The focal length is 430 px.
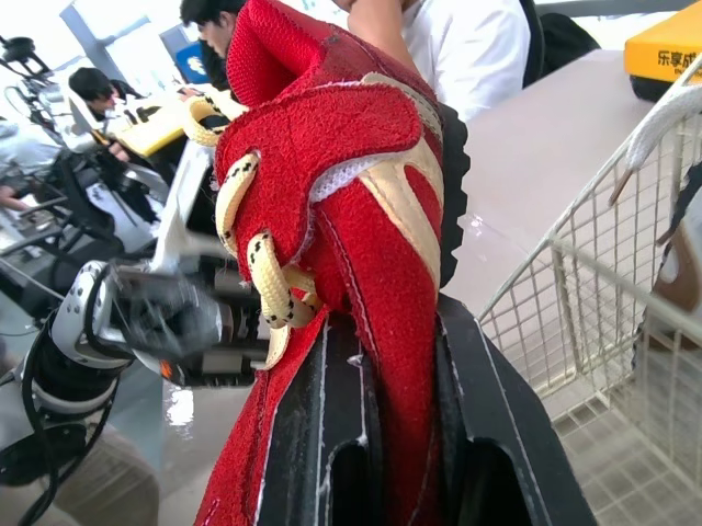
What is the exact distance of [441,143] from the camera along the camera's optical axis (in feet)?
0.318

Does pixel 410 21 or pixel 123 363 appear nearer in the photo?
pixel 123 363

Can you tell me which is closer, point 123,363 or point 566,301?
point 566,301

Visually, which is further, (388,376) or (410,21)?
(410,21)

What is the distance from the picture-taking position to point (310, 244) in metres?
0.079

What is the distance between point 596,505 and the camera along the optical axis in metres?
0.228

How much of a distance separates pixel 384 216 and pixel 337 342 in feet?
0.071

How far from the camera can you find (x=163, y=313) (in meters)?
0.176

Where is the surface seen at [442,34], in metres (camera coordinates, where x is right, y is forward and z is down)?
(0.155, 0.724, -0.393)

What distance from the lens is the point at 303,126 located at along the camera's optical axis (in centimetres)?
7.9

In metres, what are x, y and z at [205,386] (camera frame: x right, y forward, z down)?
(-0.066, 0.195, 0.055)

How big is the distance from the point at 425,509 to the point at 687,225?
0.446 ft

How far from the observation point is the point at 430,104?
0.340ft

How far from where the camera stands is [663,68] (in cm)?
41.7

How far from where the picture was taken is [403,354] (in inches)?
2.58

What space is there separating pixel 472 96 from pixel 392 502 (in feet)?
2.350

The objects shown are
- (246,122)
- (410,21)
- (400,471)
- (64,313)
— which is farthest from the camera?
(410,21)

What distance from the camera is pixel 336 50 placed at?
0.092 m

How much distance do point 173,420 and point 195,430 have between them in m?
0.037

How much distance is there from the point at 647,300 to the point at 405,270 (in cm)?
13.4

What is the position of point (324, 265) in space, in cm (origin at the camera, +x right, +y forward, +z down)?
(-0.5, 8.0, 0.0)

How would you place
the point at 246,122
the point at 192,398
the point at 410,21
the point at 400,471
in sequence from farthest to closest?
the point at 410,21, the point at 192,398, the point at 246,122, the point at 400,471

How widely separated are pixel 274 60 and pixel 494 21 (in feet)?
2.299
